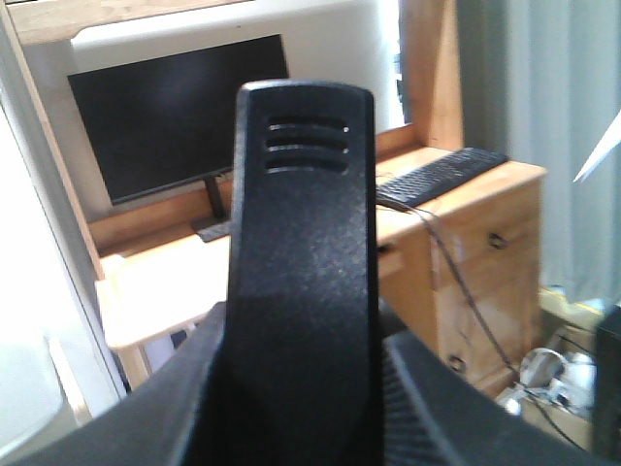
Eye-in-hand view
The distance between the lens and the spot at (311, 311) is 10.5 cm.
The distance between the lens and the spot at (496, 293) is 135.0 cm.
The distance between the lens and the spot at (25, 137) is 103.9 cm.
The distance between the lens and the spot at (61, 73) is 120.8 cm.
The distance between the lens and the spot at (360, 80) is 209.0 cm.
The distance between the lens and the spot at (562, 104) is 158.9 cm.
